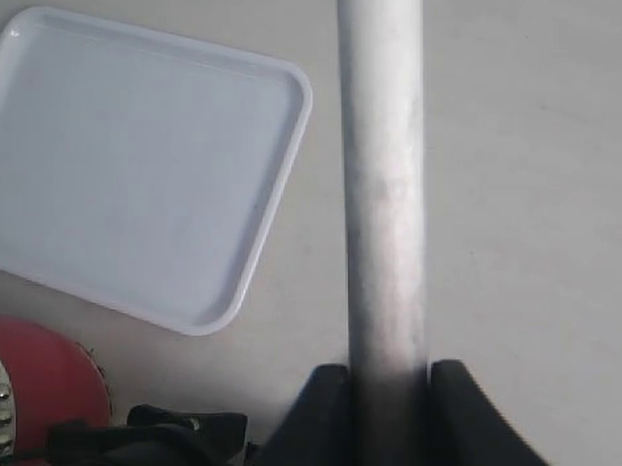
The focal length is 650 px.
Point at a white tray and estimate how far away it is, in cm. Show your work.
Pixel: (38, 194)
Endpoints: (74, 295), (166, 34)
Apparent size = √((166 − 74)² + (295 − 34)²) = 277 px
Real size ≈ 20.1 cm
Depth = focal length × real size / apparent size = 650 × 20.1 / 277 = 47.2 cm
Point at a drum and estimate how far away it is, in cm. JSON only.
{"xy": [32, 378], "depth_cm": 37.1}
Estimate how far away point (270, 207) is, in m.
0.435
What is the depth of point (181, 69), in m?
0.479
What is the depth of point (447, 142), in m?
0.427
